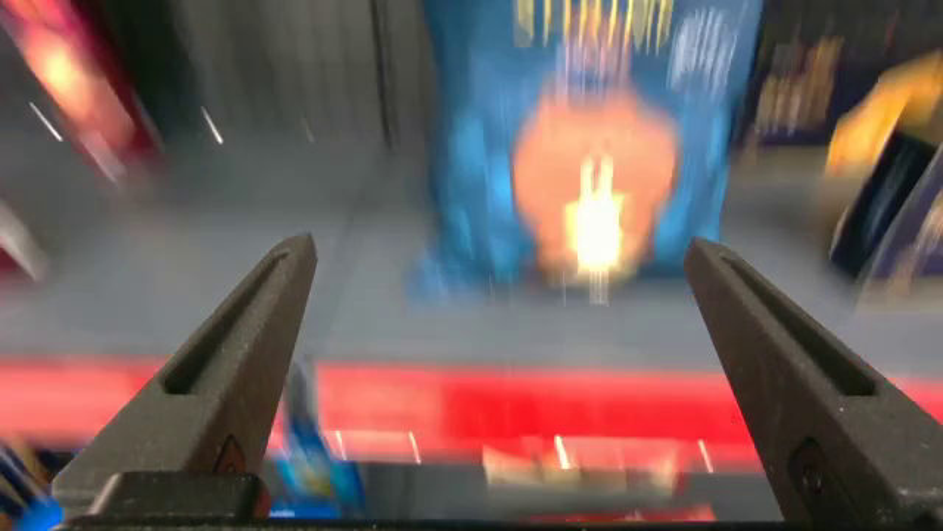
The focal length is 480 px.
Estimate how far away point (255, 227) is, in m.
0.366
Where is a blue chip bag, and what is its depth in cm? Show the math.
Pixel: (594, 86)
Endpoints: (435, 148), (728, 148)
Size in pixels = 728 − 435 = 293 px
Physical size ≈ 17.0 cm
Distance from the camera = focal length × physical size ÷ size in pixels = 480 × 17.0 ÷ 293 = 27.8 cm
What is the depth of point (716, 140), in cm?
26.4
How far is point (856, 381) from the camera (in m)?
0.080
